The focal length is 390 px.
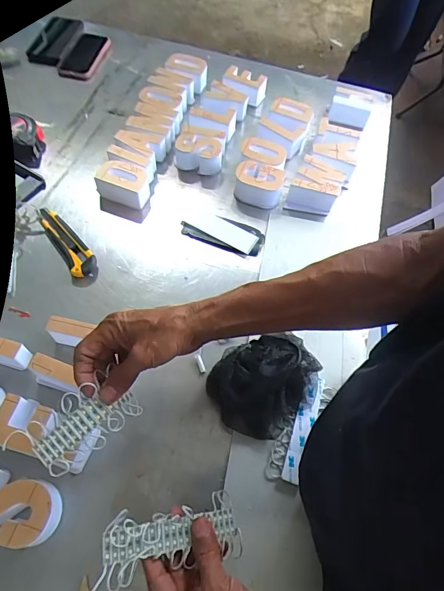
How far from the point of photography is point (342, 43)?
2399 millimetres

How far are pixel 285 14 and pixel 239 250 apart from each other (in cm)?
241.6

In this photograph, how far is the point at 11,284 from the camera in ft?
1.920

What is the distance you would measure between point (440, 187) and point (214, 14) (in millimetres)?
1701

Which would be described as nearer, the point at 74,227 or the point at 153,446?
the point at 153,446

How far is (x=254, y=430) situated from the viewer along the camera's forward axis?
1.606 feet

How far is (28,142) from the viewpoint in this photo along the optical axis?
698 millimetres

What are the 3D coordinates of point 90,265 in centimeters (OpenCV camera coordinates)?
(-20.3, -4.7, 60.1)

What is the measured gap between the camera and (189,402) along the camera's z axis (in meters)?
0.522

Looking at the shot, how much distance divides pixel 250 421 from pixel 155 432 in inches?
4.77

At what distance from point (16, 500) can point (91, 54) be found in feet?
2.858

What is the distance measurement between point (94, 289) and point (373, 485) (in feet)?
1.514

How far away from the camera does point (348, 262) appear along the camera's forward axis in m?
0.380

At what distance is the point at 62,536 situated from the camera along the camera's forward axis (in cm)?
44.5

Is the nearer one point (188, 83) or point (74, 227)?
point (74, 227)

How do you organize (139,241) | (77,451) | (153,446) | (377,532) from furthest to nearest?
(139,241)
(153,446)
(77,451)
(377,532)

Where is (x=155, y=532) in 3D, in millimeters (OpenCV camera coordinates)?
(-63, 225, 370)

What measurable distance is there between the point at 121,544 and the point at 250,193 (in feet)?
1.797

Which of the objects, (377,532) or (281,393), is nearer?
(377,532)

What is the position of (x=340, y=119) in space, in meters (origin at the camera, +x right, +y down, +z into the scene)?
(0.245, -0.366, 0.806)

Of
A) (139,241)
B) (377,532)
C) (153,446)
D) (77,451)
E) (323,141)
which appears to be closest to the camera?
(377,532)

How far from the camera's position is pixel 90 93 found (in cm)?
82.8

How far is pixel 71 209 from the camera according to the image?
2.172 feet
